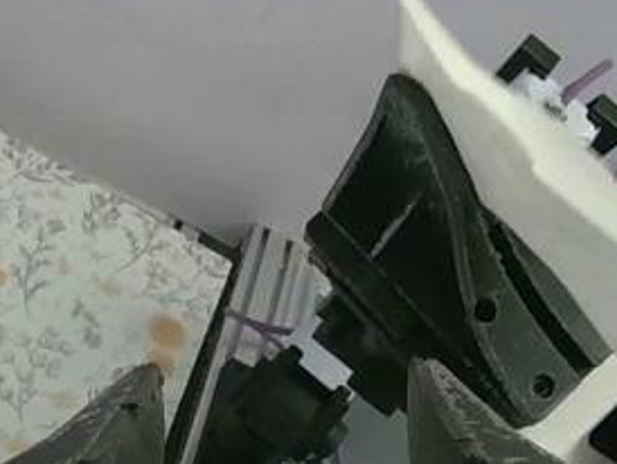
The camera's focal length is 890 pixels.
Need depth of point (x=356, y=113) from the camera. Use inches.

Approximately 35.3 in.

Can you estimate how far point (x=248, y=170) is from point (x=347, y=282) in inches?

Approximately 26.0 in.

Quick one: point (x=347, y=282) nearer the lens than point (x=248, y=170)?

Yes.

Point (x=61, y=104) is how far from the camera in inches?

Approximately 36.5 in.

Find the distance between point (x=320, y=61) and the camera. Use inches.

Approximately 34.1 in.

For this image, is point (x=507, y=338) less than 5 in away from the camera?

No.

